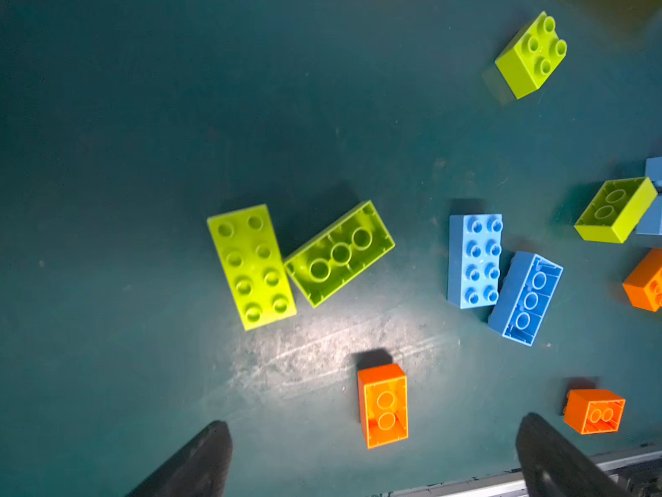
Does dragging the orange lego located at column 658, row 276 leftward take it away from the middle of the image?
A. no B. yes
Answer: A
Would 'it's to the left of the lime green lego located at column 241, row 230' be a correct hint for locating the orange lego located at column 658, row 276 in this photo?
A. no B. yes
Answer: A
